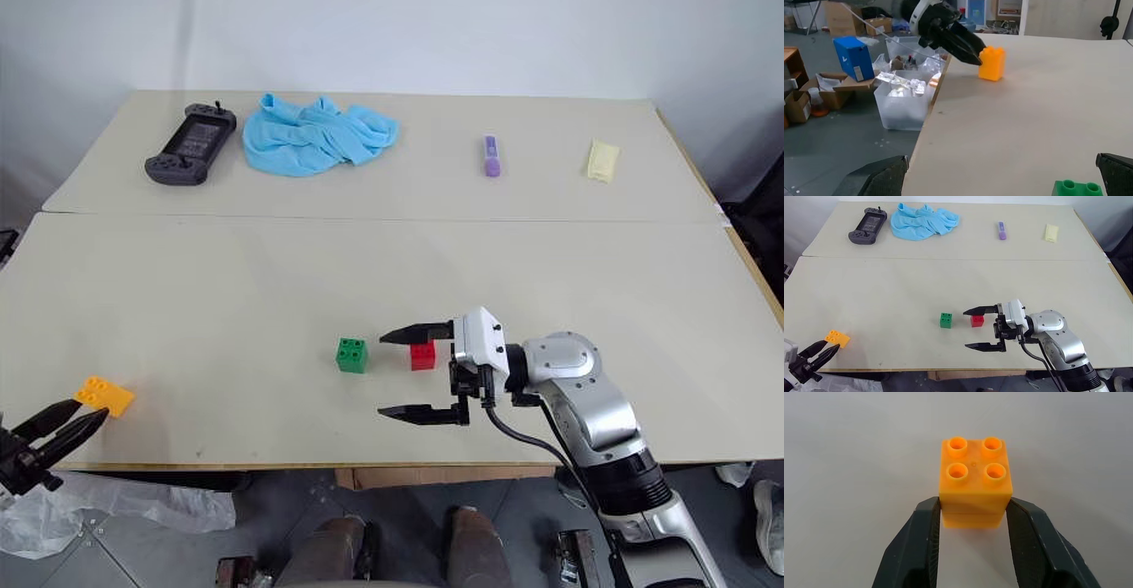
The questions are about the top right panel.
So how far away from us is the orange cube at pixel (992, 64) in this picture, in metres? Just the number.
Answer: 0.407
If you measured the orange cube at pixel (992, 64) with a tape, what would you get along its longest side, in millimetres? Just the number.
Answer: 50
